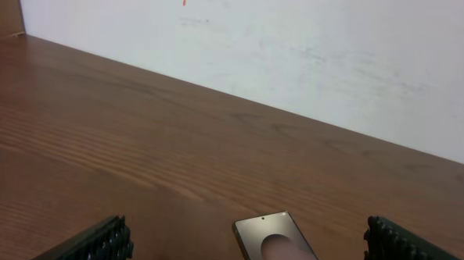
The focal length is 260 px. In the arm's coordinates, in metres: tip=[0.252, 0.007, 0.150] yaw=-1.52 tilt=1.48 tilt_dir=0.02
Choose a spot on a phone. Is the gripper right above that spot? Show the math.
Phone: at (278, 254)
Where the gripper would land: below the image
Error right in the image ~ 0.074 m
Error up in the image ~ 0.101 m
Image right, in the arm's axes = (cos(yaw), sin(yaw)) = (cos(-1.52), sin(-1.52)) = (0.051, -0.999)
Image up, in the arm's axes = (-sin(yaw), cos(yaw)) = (0.999, 0.051)
Move = error right * image right + error up * image up = 0.074 * (0.051, -0.999) + 0.101 * (0.999, 0.051) = (0.105, -0.069) m
Target = tip + move = (0.252, 0.007) + (0.105, -0.069) = (0.357, -0.062) m
Length of the move = sqrt(0.105**2 + (-0.069)**2) = 0.126 m
Lined up (within 0.02 m)? 0.126 >= 0.02, so no
